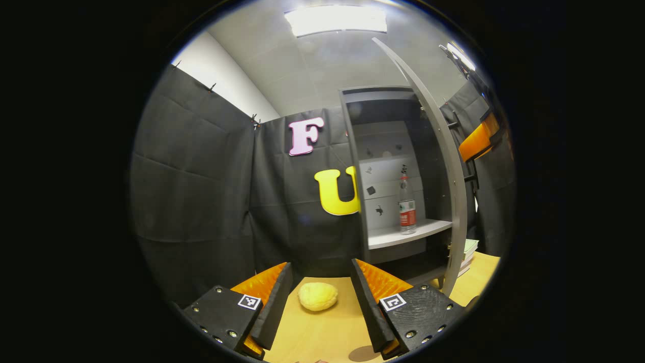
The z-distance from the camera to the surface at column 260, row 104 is 2.39 metres.
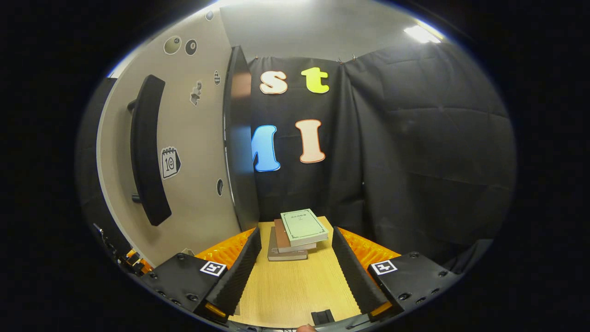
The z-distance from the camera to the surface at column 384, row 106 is 0.60 metres.
